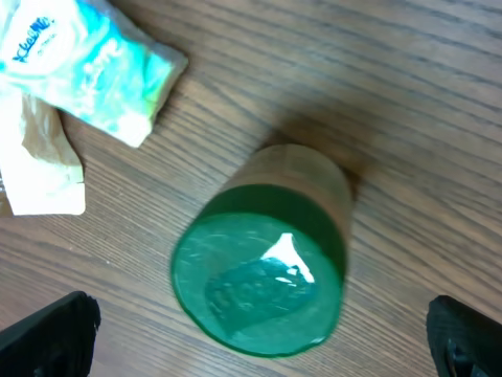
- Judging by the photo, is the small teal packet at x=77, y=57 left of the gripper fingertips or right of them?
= left
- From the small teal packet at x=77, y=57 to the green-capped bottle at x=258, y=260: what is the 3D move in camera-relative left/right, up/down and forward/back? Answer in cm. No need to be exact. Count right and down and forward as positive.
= +8, +8, -4
